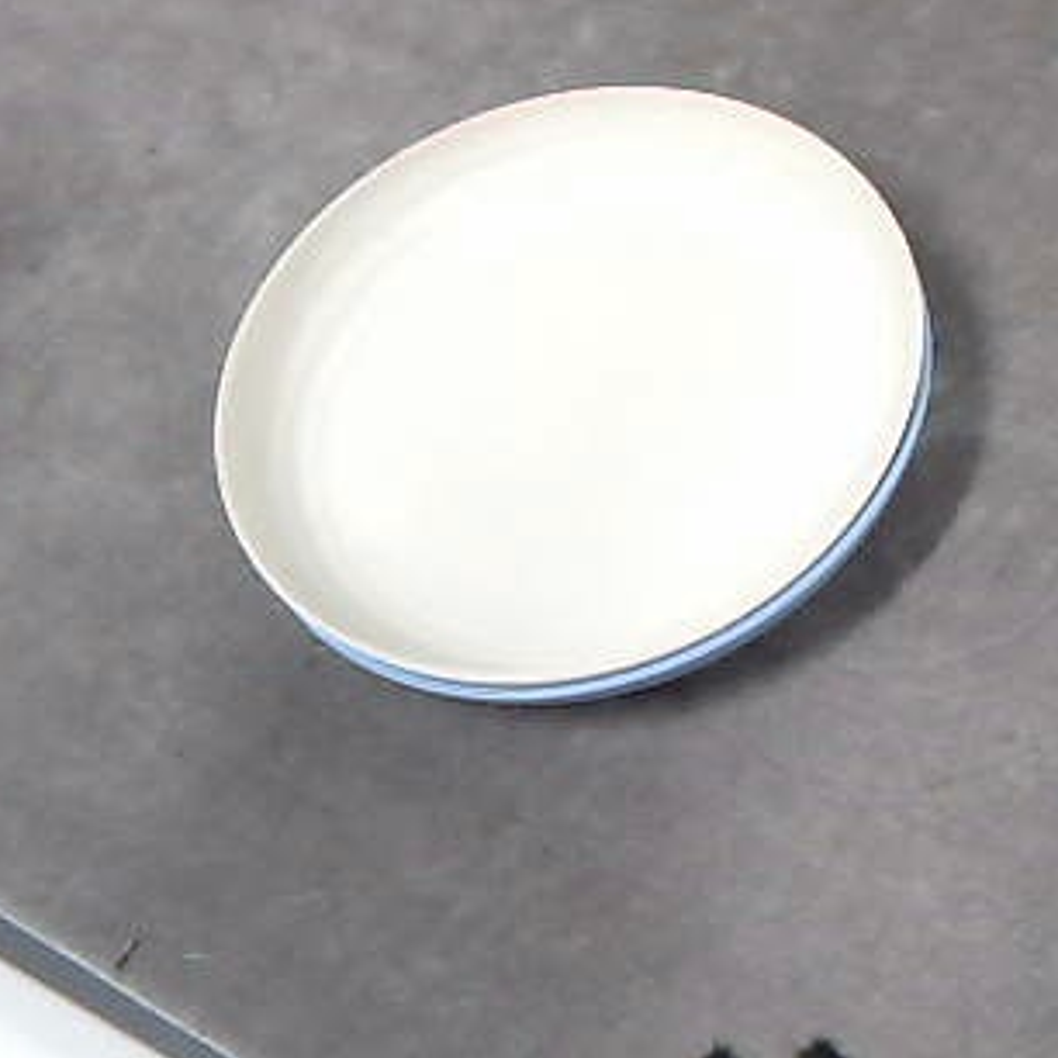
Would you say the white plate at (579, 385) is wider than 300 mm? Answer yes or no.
no

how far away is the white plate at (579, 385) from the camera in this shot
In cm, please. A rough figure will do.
about 46 cm

